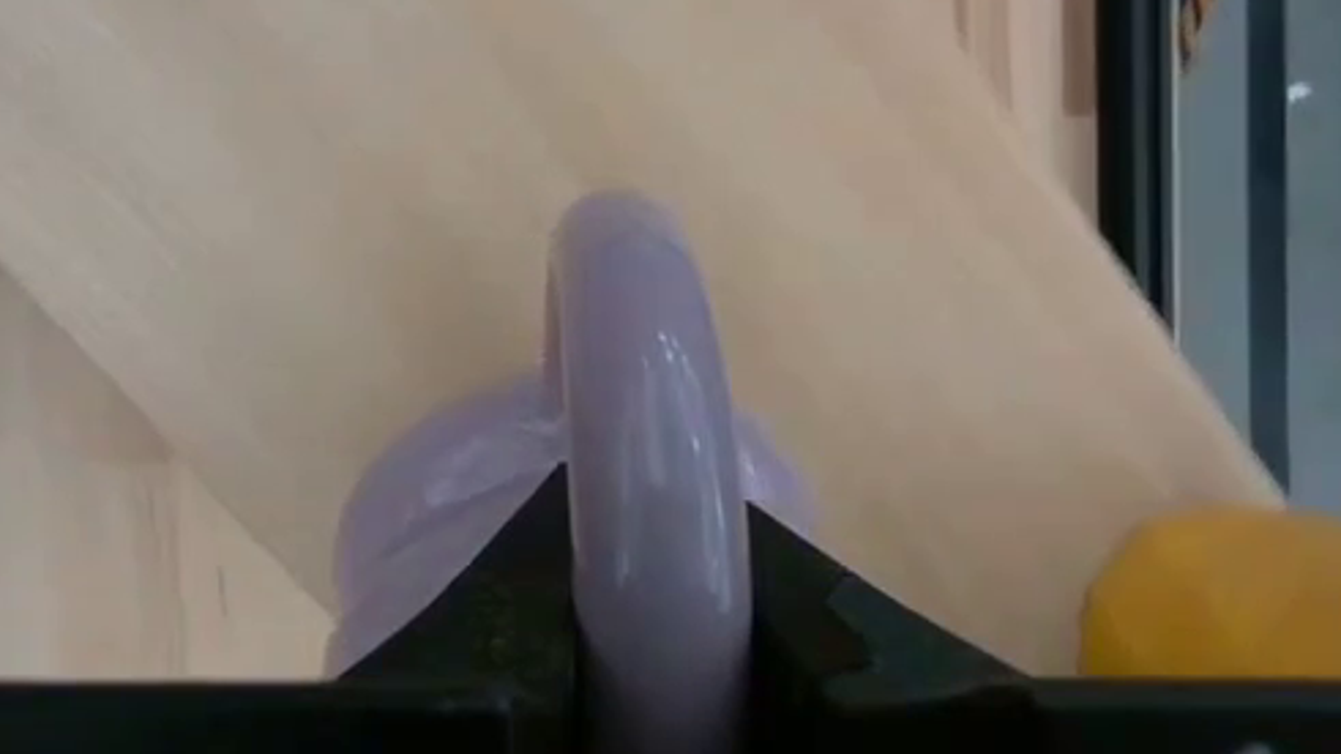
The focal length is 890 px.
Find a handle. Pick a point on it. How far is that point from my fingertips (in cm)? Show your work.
Where the fingertips would meet: pixel (638, 493), depth ≈ 10.9 cm
Handle: pixel (632, 351), depth ≈ 7.6 cm
Forward = object depth − fingertip depth = 7.6 − 10.9 = -3.3 cm
Right of the fingertips ≈ -0.4 cm
Down from the fingertips ≈ -1.8 cm
Straight-line distance = √(forward² + right² + down²) = √((-3.3)² + (-0.4)² + (-1.8)²) = 3.8 cm
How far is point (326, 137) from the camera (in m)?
0.19
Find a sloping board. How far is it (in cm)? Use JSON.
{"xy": [258, 75], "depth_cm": 18.8}
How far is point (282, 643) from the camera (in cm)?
33.5
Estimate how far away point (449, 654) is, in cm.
6.2
